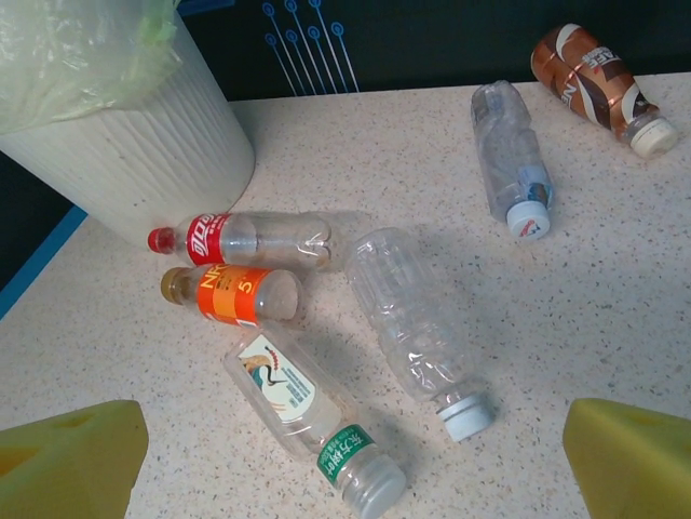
Input: Would the orange-label bottle located at column 227, row 291 survive a crop that discards the right half of the image?
A. no
B. yes
Output: B.
Input: If the brown bottle located at column 579, row 69 is dragged toward the orange-label bottle located at column 227, row 291, which side of the brown bottle located at column 579, row 69 trails, left or right?
A. left
B. right
Output: B.
Input: If a printer prints this photo starting from its bottom edge, which of the orange-label bottle located at column 227, row 291 or the brown bottle located at column 579, row 69 gets printed first?
A. the brown bottle
B. the orange-label bottle
Output: B.
